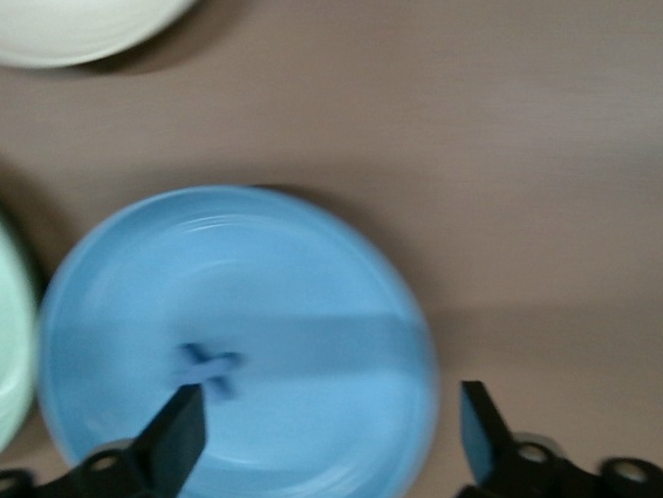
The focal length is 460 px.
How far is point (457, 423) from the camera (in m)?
0.242
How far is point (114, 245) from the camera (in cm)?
22.2
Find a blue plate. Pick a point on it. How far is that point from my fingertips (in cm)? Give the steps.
Where the fingertips would meet: at (333, 389), depth ~ 16.4 cm
Blue plate: at (337, 293), depth ~ 22.7 cm
Forward = object depth - fingertip depth = 22.7 - 16.4 = 6.3 cm
Right of the fingertips ~ -0.2 cm
Down from the fingertips ~ -2.5 cm
Straight-line distance = sqrt(forward**2 + right**2 + down**2) = sqrt(6.3**2 + (-0.2)**2 + (-2.5)**2) = 6.8 cm
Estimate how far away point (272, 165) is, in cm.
23.0
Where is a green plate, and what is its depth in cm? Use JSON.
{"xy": [2, 340], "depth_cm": 25.0}
